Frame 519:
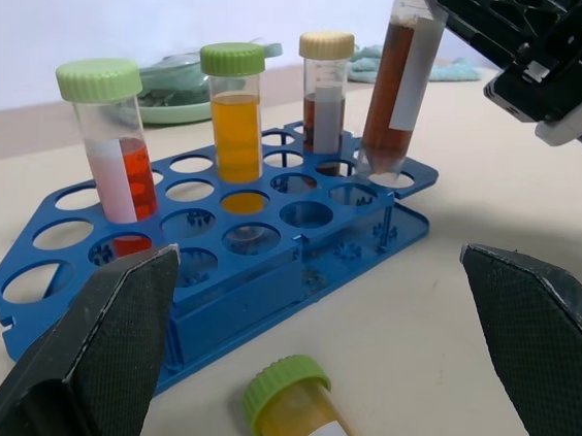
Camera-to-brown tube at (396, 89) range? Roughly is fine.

8 inches or so.

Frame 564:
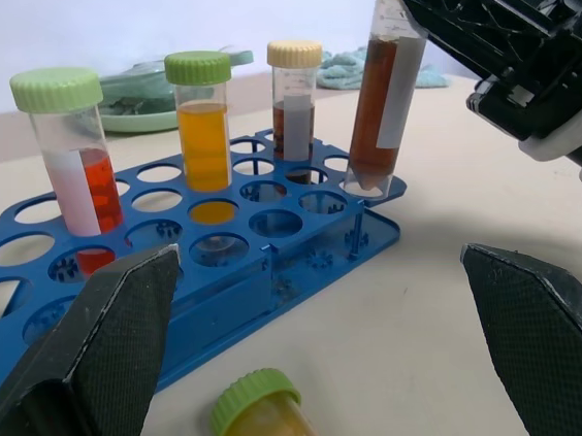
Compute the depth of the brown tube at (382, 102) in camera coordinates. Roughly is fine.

Around 8 inches.

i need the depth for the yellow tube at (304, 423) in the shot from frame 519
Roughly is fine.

Maybe 5 inches.

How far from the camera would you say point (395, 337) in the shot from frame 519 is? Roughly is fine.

That's 8 inches.

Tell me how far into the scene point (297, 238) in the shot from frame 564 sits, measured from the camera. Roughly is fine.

That's 8 inches.

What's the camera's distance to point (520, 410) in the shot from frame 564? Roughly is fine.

Around 3 inches.

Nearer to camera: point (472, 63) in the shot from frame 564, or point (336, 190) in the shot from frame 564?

Point (472, 63) in the shot from frame 564 is the nearer one.

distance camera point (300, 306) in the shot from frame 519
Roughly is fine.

Estimated at 8 inches.

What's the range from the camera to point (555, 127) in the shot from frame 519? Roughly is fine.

It's about 7 inches away.

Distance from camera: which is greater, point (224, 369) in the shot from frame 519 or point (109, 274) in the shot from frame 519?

Probably point (224, 369) in the shot from frame 519.

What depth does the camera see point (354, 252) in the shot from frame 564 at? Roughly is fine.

Roughly 10 inches.

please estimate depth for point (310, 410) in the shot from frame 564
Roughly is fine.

6 inches from the camera.

